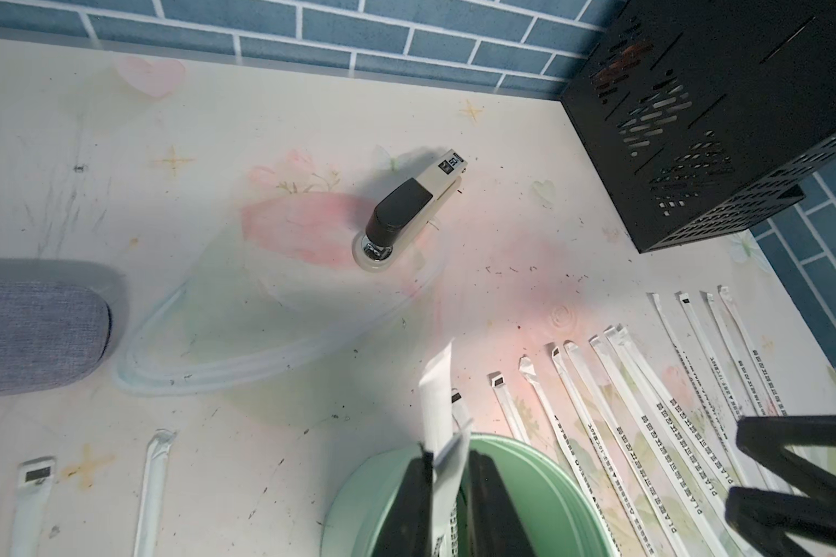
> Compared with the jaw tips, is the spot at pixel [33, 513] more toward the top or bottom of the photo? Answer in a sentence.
The spot at pixel [33, 513] is closer to the bottom edge than the jaw tips.
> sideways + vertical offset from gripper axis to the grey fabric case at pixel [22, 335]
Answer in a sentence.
It's 24.0 cm left and 4.3 cm down in the gripper's frame.
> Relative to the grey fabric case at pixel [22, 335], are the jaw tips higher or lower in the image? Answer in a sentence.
The jaw tips are lower in the image.
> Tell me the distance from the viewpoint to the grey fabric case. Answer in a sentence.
The distance from the camera to the grey fabric case is 20.6 cm.
